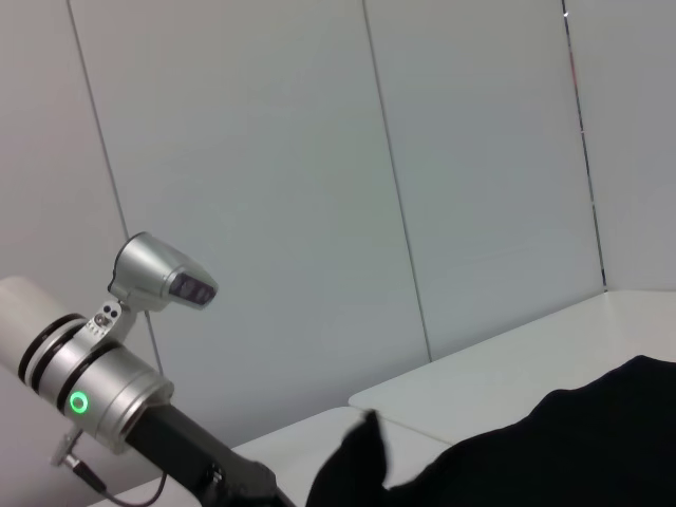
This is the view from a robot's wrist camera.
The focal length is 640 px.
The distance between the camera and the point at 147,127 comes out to 80.0 cm.
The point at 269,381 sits 88.9 cm from the camera.
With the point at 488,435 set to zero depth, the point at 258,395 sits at 22.3 cm.
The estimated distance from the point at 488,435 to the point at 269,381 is 34.0 cm.
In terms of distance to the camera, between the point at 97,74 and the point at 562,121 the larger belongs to the point at 562,121.
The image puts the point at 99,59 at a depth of 77.2 cm.
